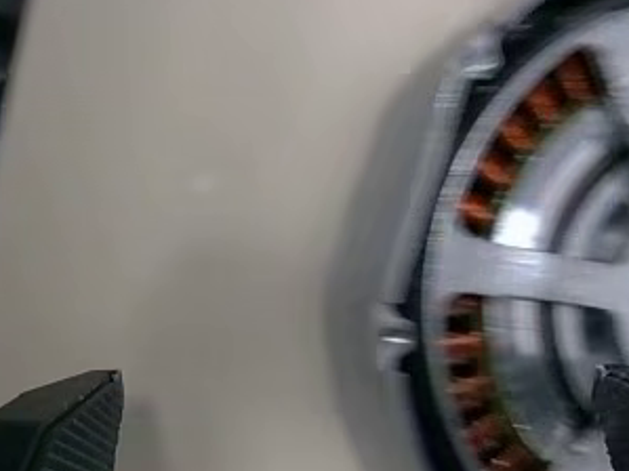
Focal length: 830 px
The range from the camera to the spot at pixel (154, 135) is 123 mm.
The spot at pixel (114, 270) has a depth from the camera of 119 mm.
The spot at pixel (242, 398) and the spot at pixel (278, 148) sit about 38 mm from each other.
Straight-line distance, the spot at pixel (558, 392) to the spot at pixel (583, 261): 18 mm.
